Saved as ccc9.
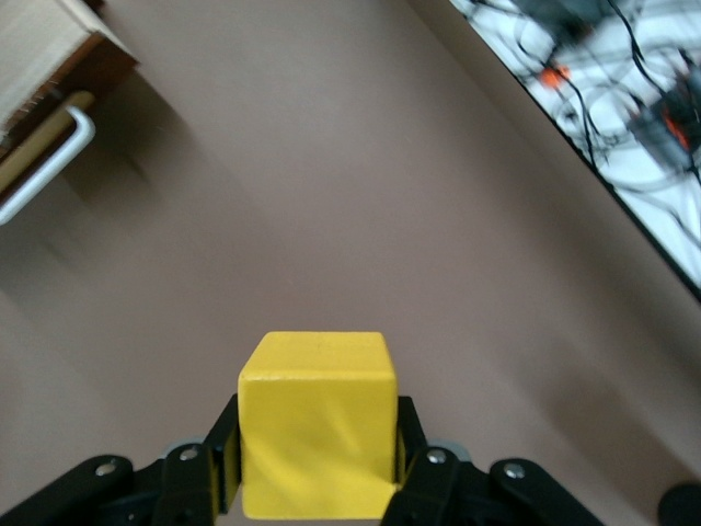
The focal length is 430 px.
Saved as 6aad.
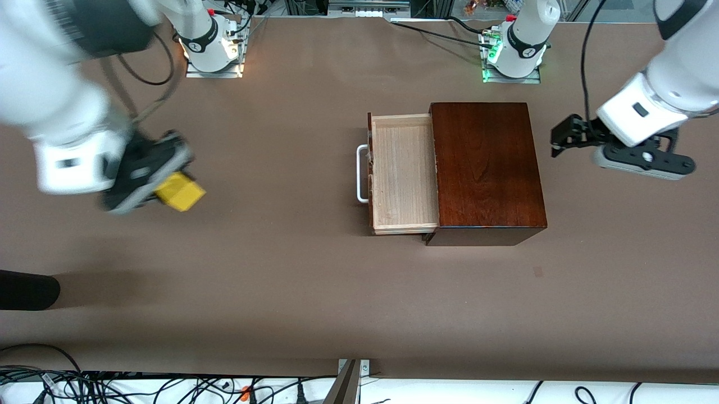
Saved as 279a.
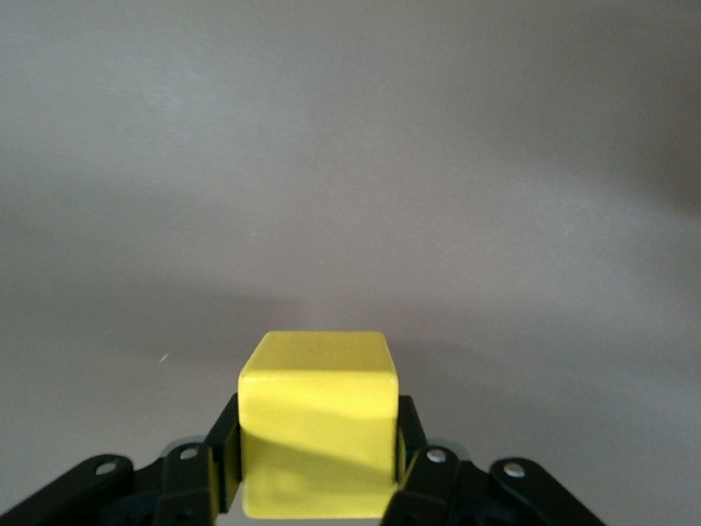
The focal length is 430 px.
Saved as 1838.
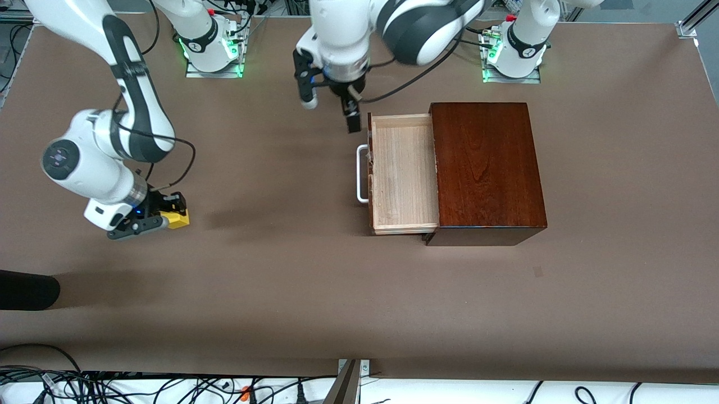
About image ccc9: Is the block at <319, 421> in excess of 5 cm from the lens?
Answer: Yes.
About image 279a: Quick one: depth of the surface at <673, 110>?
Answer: That's 24.0 cm.
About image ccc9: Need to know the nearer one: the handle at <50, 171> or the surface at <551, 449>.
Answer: The handle at <50, 171> is closer to the camera.
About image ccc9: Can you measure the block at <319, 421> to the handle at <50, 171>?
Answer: approx 47.4 cm
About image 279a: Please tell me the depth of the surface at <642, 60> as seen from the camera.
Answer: Maybe 23.7 cm.
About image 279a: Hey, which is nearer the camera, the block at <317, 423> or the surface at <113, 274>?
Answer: The block at <317, 423> is closer to the camera.
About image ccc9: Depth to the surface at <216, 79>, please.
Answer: 58.6 cm or so.
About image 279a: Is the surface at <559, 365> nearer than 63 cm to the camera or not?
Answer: Yes.
